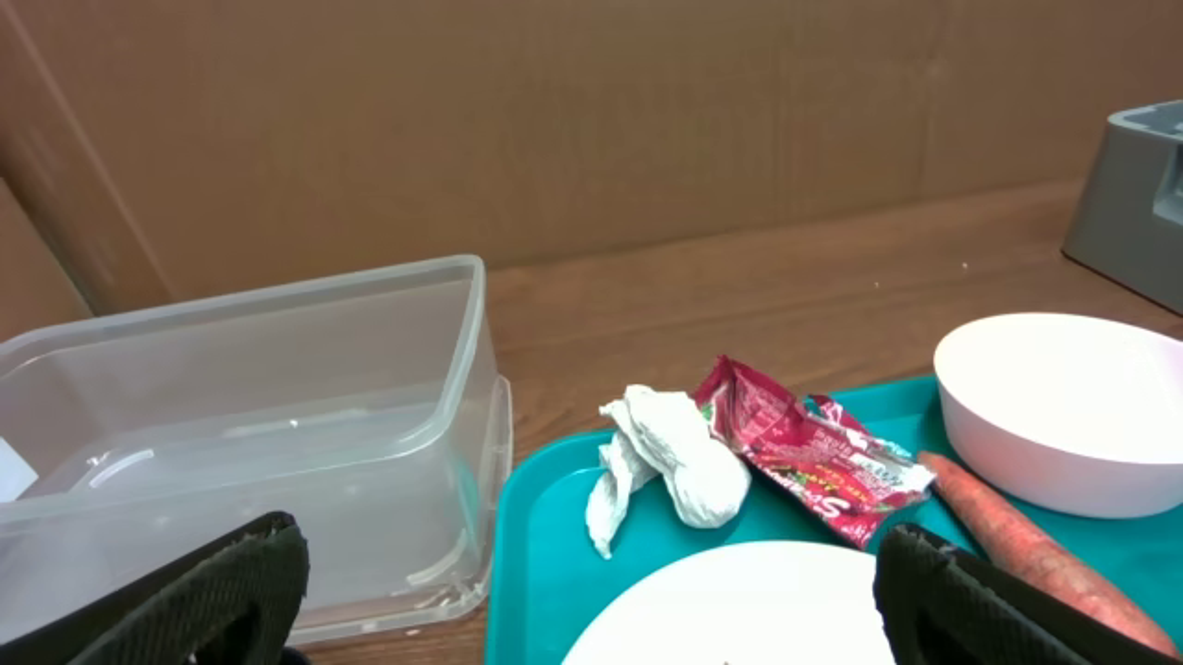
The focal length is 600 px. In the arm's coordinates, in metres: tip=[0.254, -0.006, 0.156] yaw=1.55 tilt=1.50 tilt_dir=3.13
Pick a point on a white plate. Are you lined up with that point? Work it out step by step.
White plate: pixel (758, 603)
Spot straight below the gripper: below the picture
Offset right in the picture ≈ 0.048 m
Offset up in the picture ≈ 0.093 m
Picture right, in the arm's axes = (cos(yaw), sin(yaw)) = (cos(1.55), sin(1.55)) = (0.021, 1.000)
Picture up, in the arm's axes = (-sin(yaw), cos(yaw)) = (-1.000, 0.021)
Move = offset right × picture right + offset up × picture up = 0.048 × (0.021, 1.000) + 0.093 × (-1.000, 0.021) = (-0.092, 0.050) m
Target = tip + move = (0.254, -0.006) + (-0.092, 0.050) = (0.162, 0.044) m
Length of the move = √((-0.092)² + 0.050²) = 0.105 m
Lined up (within 0.02 m)? 0.105 ≥ 0.02, so no
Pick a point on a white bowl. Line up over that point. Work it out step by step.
White bowl: pixel (1061, 385)
Spot straight below the gripper: below the picture
Offset right in the picture ≈ 0.233 m
Offset up in the picture ≈ 0.198 m
Picture right, in the arm's axes = (cos(yaw), sin(yaw)) = (cos(1.55), sin(1.55)) = (0.021, 1.000)
Picture up, in the arm's axes = (-sin(yaw), cos(yaw)) = (-1.000, 0.021)
Move = offset right × picture right + offset up × picture up = 0.233 × (0.021, 1.000) + 0.198 × (-1.000, 0.021) = (-0.193, 0.237) m
Target = tip + move = (0.254, -0.006) + (-0.193, 0.237) = (0.061, 0.231) m
Length of the move = √((-0.193)² + 0.237²) = 0.306 m
Lined up before the move (within 0.02 m)? 0.306 ≥ 0.02, so no
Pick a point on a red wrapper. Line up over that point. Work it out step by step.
Red wrapper: pixel (856, 479)
Spot straight below the gripper: below the picture
Offset right in the picture ≈ 0.103 m
Offset up in the picture ≈ 0.141 m
Picture right, in the arm's axes = (cos(yaw), sin(yaw)) = (cos(1.55), sin(1.55)) = (0.021, 1.000)
Picture up, in the arm's axes = (-sin(yaw), cos(yaw)) = (-1.000, 0.021)
Move = offset right × picture right + offset up × picture up = 0.103 × (0.021, 1.000) + 0.141 × (-1.000, 0.021) = (-0.139, 0.106) m
Target = tip + move = (0.254, -0.006) + (-0.139, 0.106) = (0.115, 0.100) m
Length of the move = √((-0.139)² + 0.106²) = 0.175 m
Lined up before the move (within 0.02 m)? 0.175 ≥ 0.02, so no
